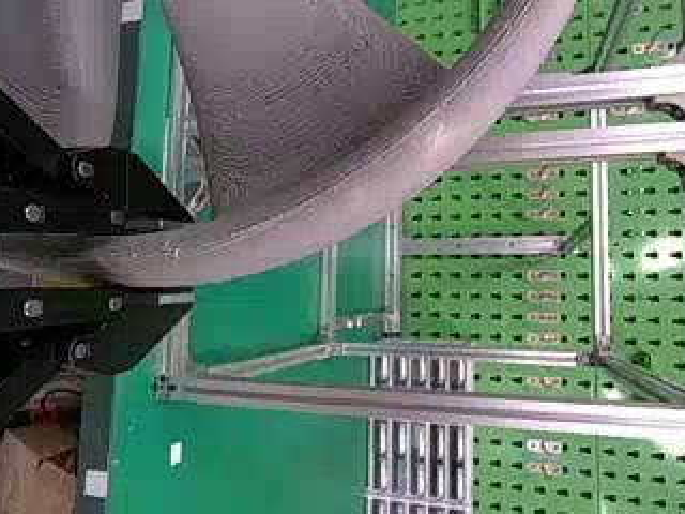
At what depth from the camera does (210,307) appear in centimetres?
49.1

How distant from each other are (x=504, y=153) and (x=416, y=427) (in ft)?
2.626

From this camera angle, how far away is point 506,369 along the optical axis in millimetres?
1088

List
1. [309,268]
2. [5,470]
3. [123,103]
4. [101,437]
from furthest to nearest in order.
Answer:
[5,470]
[309,268]
[123,103]
[101,437]

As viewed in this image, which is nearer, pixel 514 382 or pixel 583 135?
pixel 583 135

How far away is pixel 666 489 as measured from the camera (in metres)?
0.954

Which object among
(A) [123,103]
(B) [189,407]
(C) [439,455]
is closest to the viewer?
(A) [123,103]

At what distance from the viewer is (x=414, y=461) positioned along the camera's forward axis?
987 millimetres

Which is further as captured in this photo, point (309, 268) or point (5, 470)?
point (5, 470)

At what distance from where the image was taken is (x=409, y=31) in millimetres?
1266

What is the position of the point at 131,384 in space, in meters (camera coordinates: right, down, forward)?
(-0.171, 0.104, 0.389)

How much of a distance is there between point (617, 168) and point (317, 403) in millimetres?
1021

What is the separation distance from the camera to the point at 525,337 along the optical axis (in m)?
1.082

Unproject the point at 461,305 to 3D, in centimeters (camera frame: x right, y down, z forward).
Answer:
(30.0, 12.1, 114.1)

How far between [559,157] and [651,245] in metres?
0.893

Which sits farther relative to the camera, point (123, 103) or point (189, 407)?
point (189, 407)

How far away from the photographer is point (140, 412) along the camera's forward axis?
39.6cm

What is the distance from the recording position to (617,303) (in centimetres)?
102.3

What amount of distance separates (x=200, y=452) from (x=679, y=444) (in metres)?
1.036

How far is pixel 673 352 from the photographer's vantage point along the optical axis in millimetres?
975

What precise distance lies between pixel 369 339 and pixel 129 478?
26.97 inches

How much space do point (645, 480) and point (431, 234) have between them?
2.454 feet

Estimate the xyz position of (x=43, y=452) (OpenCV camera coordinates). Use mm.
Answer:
(-503, 332, 813)
